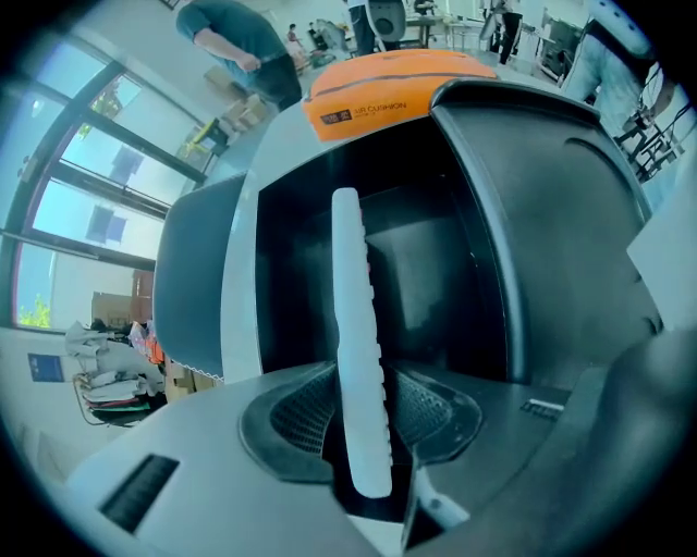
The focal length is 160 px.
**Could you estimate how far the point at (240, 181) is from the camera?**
~0.266m

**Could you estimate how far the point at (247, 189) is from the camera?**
~0.212m

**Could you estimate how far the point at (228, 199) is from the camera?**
~0.249m

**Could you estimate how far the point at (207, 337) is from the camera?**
~0.191m

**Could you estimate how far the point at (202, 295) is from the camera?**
~0.203m

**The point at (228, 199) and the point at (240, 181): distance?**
~0.052m

